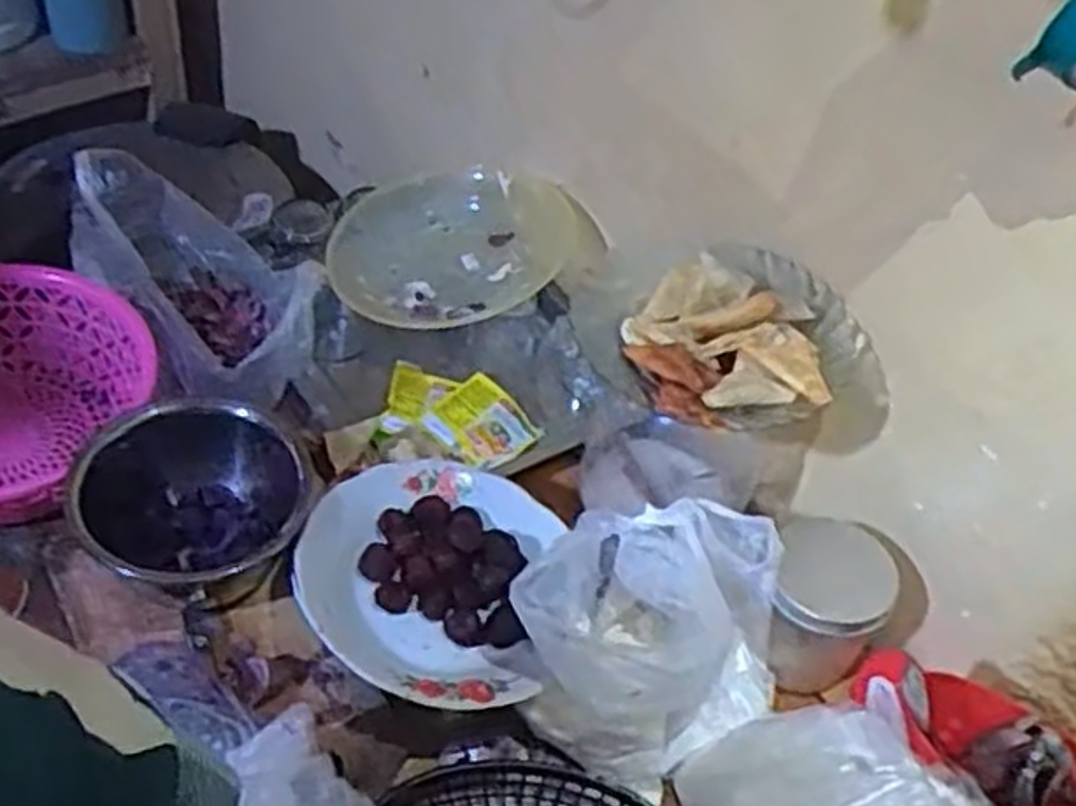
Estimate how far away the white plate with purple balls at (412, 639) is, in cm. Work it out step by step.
Endpoints: (302, 530), (568, 528)
True span: about 19.4 cm
Span in pixels = sqrt((568 - 302)^2 + (530 - 528)^2) = 266 px
Focal length: about 1070 px
Depth = focal length * true span / span in pixels = 1070 * 19.4 / 266 = 78.0 cm
